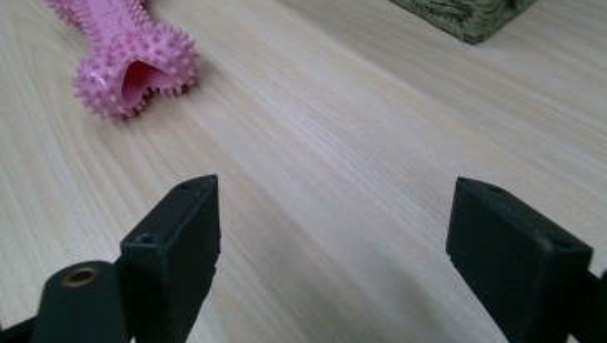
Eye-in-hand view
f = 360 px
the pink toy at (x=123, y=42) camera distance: 17 centimetres
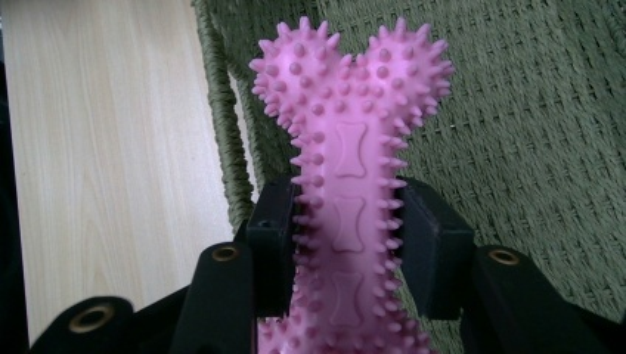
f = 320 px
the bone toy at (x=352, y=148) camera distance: 8 centimetres
